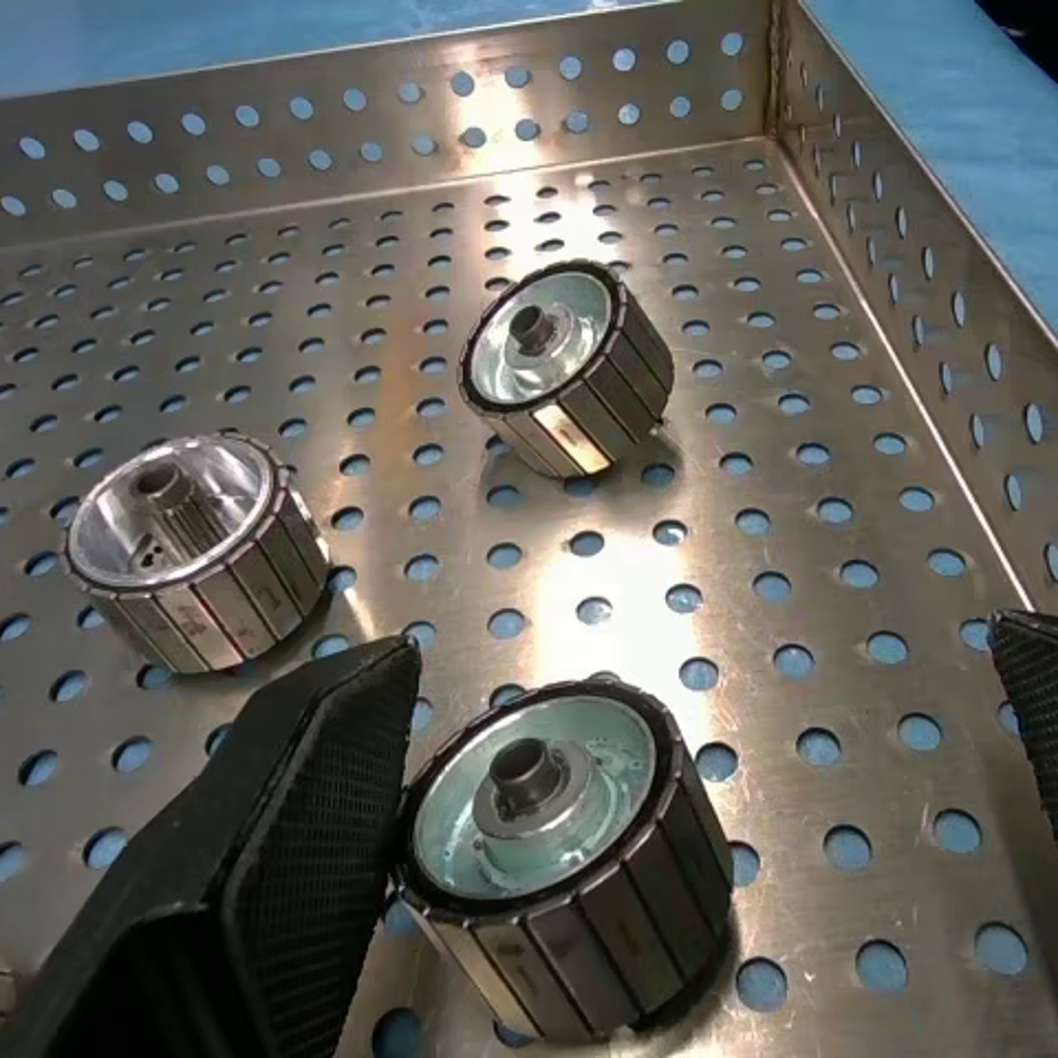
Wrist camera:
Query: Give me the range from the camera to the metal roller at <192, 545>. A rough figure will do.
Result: 14 centimetres
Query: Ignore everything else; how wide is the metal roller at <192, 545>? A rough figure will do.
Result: 4 centimetres
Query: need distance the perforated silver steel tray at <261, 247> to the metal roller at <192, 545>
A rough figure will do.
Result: 13 centimetres
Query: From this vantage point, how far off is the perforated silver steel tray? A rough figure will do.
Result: 24 centimetres
